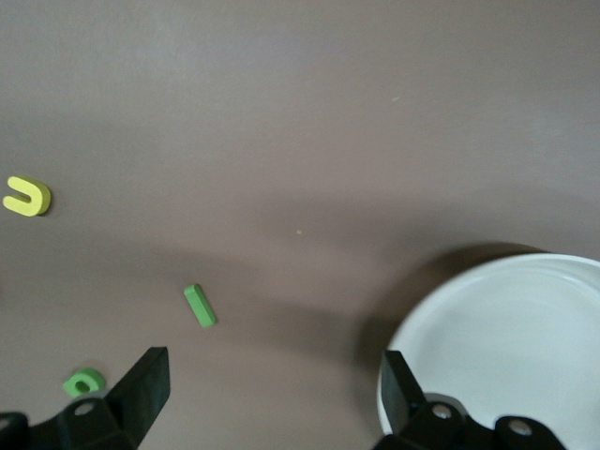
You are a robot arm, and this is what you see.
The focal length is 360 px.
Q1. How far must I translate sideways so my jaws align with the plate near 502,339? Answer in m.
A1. right: 0.155 m

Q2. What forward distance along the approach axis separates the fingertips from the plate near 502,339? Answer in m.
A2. 0.089 m

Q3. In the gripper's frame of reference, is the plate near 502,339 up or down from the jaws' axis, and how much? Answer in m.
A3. down: 0.032 m

